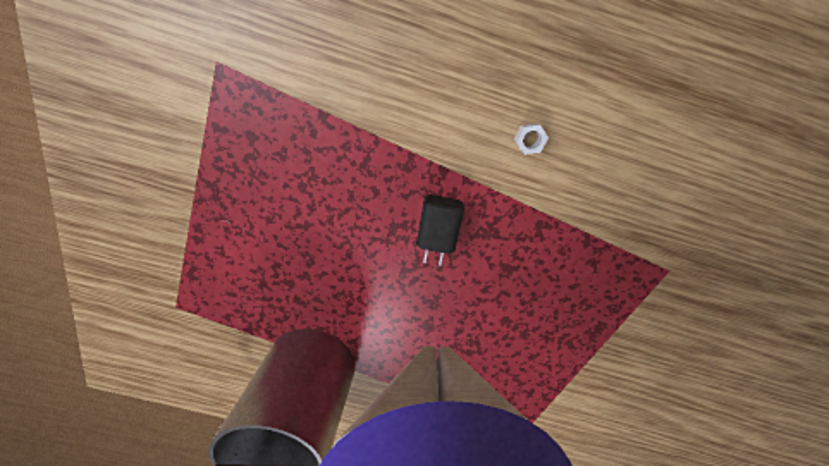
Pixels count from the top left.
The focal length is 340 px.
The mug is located 17.1 cm from the end effector's fingertips.
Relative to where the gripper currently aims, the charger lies 0.6 cm right and 3.0 cm up.
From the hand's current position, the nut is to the right.
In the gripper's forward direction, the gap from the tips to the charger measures 11.3 cm.
